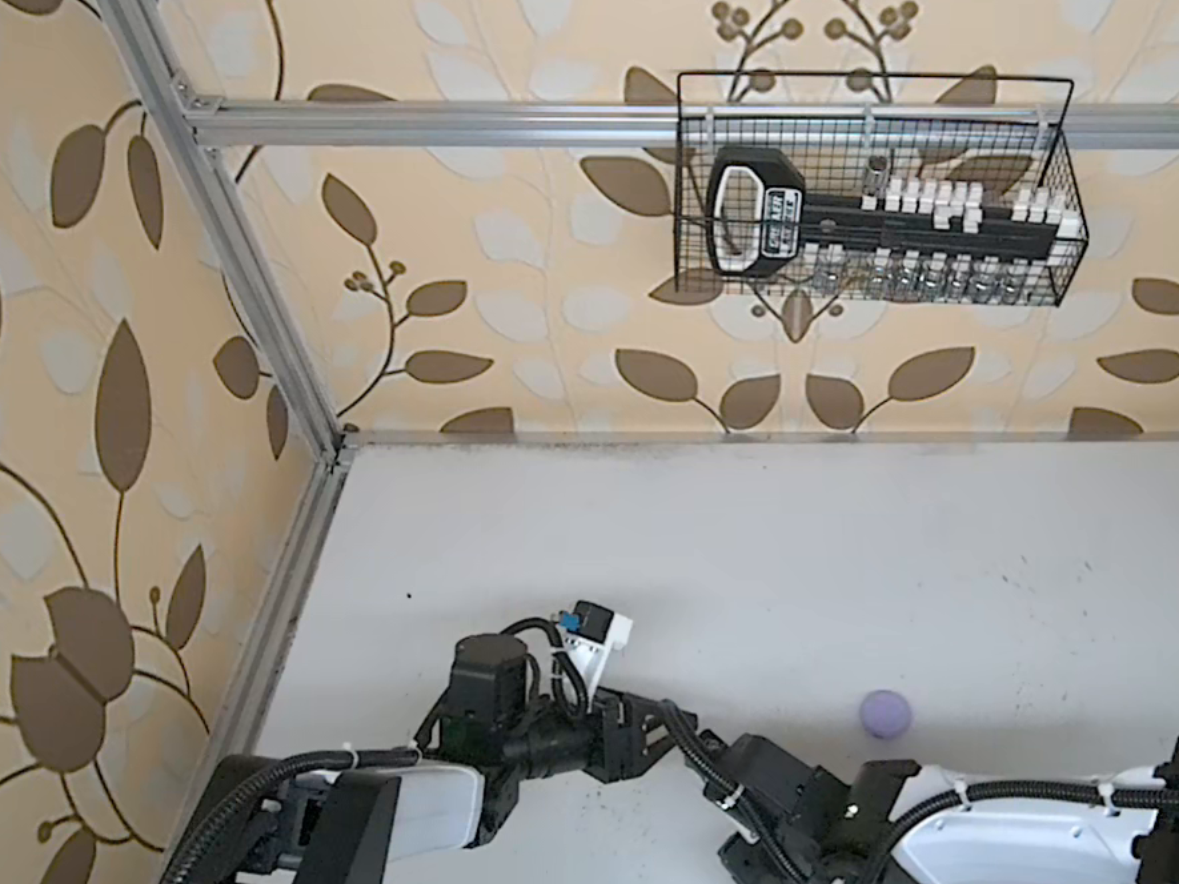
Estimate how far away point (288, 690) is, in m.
1.020
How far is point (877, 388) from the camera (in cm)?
120.7
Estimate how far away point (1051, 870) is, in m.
0.536
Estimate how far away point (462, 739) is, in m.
0.754
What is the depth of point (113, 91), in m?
0.888
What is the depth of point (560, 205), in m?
1.015
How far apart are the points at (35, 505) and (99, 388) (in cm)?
12.7
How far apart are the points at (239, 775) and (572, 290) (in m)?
0.714
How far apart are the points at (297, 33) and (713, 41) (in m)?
0.378
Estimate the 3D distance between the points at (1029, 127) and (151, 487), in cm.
88.5
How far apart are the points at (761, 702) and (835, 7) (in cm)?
65.2
